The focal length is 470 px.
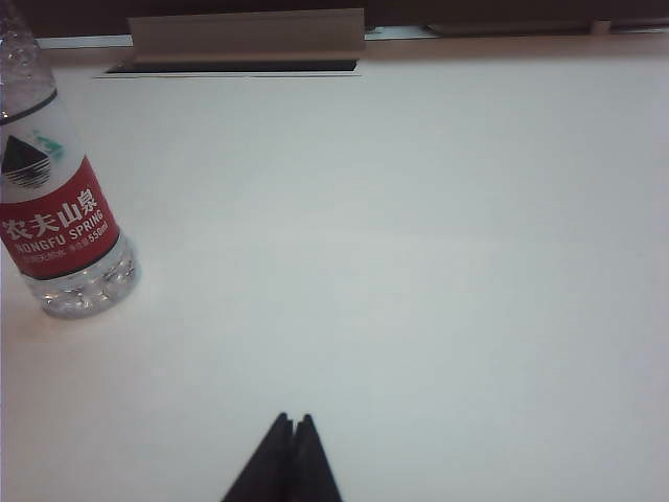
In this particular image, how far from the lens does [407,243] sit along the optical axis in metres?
0.326

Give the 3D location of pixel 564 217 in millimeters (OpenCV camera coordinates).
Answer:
(157, -23, 333)

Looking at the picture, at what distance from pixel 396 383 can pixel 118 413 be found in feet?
0.458

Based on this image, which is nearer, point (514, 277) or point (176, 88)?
point (514, 277)

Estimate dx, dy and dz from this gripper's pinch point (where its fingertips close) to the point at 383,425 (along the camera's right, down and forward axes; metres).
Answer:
(0.029, 0.044, 0.126)

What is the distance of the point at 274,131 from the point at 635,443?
15.72 inches

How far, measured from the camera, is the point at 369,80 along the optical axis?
1.900 feet

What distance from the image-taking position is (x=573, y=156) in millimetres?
397

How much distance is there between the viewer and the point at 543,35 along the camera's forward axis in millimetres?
658

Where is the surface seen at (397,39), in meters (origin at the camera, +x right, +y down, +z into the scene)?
(0.084, -0.308, 0.699)

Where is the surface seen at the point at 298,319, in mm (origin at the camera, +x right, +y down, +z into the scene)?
(-25, 41, 278)

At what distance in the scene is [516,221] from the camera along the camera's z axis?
0.335 m

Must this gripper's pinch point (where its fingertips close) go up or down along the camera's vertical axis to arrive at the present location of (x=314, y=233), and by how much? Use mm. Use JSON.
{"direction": "up", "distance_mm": 49}

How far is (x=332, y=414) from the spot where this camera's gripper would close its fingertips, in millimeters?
138

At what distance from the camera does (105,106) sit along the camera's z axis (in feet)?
1.918

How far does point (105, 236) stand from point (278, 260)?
0.348ft

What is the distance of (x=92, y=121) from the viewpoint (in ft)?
1.796

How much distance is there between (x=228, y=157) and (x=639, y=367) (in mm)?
362

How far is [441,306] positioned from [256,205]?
0.177m

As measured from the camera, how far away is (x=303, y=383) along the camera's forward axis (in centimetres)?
24.3

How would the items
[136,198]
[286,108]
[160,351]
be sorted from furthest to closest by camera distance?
[286,108] → [136,198] → [160,351]

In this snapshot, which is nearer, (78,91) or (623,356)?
(623,356)

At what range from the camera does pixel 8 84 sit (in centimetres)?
21.3

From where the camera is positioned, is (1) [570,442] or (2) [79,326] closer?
(1) [570,442]

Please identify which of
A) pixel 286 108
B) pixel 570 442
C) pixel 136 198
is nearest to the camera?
pixel 570 442

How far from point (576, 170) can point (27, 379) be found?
1.312ft

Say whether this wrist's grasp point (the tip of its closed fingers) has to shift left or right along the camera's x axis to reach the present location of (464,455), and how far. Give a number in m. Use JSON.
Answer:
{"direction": "right", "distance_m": 0.063}
